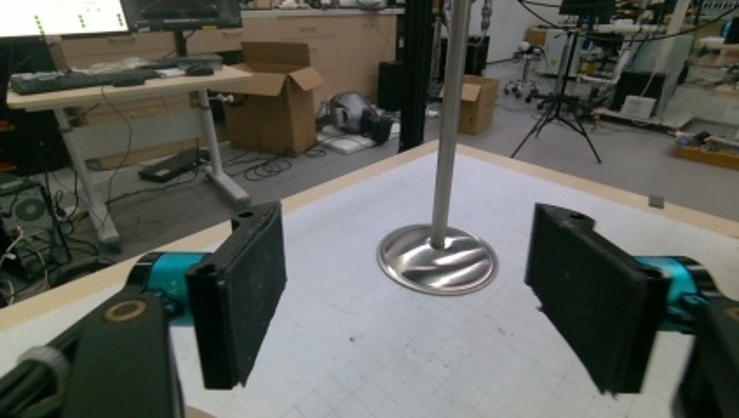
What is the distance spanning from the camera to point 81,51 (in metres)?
1.930

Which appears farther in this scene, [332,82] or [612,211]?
[332,82]

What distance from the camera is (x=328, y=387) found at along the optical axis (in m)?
0.313

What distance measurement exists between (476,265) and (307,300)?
20.1 cm

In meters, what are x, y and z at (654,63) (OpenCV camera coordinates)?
(2.475, -1.266, 3.262)

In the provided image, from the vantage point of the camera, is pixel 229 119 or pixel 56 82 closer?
pixel 56 82

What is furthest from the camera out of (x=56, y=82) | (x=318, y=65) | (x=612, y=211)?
(x=318, y=65)

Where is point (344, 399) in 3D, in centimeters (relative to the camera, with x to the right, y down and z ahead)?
(-2.1, 15.4, 30.4)

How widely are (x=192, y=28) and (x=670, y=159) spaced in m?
3.000

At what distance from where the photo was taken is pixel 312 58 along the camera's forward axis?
2913 mm

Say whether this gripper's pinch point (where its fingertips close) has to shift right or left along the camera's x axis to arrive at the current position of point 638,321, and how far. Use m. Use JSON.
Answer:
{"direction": "right", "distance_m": 0.037}

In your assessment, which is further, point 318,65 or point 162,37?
point 318,65

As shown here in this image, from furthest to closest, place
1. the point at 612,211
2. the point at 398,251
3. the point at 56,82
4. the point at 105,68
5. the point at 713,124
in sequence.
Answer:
the point at 713,124 > the point at 105,68 > the point at 56,82 > the point at 612,211 > the point at 398,251

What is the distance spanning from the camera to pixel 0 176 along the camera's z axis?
1354mm

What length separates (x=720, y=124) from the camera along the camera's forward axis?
3.329m

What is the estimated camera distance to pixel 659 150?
2.704 metres

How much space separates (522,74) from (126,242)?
14.990 feet

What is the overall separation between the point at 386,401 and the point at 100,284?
347mm

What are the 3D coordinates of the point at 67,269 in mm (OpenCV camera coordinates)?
(-1137, 226, 1409)

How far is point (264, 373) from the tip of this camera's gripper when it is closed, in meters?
0.270

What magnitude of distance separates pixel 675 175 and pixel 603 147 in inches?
20.58

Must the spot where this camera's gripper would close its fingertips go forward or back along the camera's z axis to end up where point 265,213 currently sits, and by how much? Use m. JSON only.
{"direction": "back", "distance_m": 0.019}

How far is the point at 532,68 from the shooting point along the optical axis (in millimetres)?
4833

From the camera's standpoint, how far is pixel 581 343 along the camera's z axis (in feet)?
0.262

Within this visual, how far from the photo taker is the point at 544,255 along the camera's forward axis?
9.5 cm

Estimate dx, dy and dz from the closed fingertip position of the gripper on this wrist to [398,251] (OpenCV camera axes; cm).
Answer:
(2.6, 4.6, 35.7)

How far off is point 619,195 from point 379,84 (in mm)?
2983
